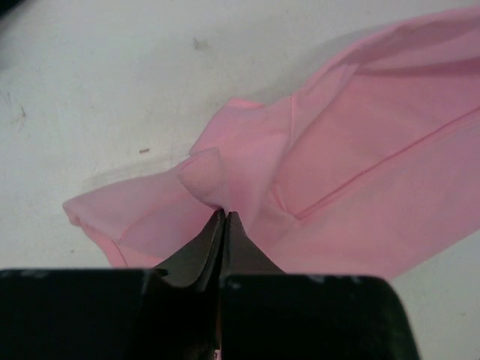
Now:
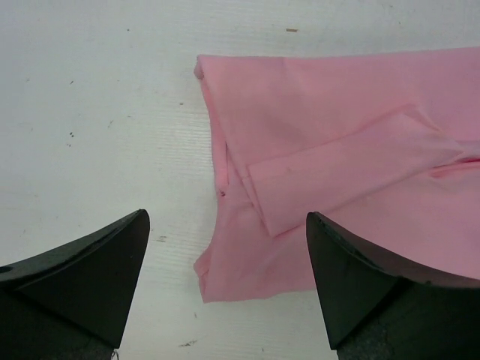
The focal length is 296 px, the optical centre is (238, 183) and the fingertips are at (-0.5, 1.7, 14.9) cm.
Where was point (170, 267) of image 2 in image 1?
out of view
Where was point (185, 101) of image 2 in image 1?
[75, 248]
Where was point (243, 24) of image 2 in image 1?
[100, 161]
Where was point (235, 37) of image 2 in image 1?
[96, 176]
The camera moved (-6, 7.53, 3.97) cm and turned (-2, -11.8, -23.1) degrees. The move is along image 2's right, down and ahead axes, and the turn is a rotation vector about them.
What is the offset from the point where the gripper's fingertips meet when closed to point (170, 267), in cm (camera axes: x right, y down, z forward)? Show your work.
Same point in image 1: out of view, so can't triangulate
Depth by eye ~ 28.4 cm
Right of the camera = (x - centre x) * depth / focal length = (170 - 238) * 28.4 / 296 = -6.5 cm
Down from the camera = (y - centre y) * depth / focal length = (267 - 183) * 28.4 / 296 = 8.1 cm
From the fingertips = (right, down, depth) - fingertips = (-6.5, 8.1, 28.4) - (-0.5, 1.7, 14.9) = (-6.0, 6.4, 13.5) cm
Would the fingertips close on that exact spot? no
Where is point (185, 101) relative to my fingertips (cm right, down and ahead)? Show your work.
Same point in image 1: (75, 248)
Lens distortion: small
Corrected for the turn = (75, 248) rotated by (2, 11.8, 23.1) degrees = (137, 181)
Shift in y = 181 - 101 = 80 px
Pixels from centre = 181 - 183 = -2 px
Depth = (focal length * move down - pixels from centre * move ahead) / shift = (296 * 7.53 - (-2) * 3.97) / 80 = (2228.88 - (-7.94)) / 80 = 2236.82 / 80 = 28.0 cm
Right of the camera = (x - centre x) * depth / focal length = (185 - 238) * 28.0 / 296 = -5.0 cm
Down from the camera = (y - centre y) * depth / focal length = (101 - 183) * 28.0 / 296 = -7.8 cm
From the fingertips = (right, down, depth) - fingertips = (-5.0, -7.8, 28.0) - (-0.5, 1.7, 14.9) = (-4.5, -9.5, 13.1) cm
Would the fingertips close on that exact spot? no
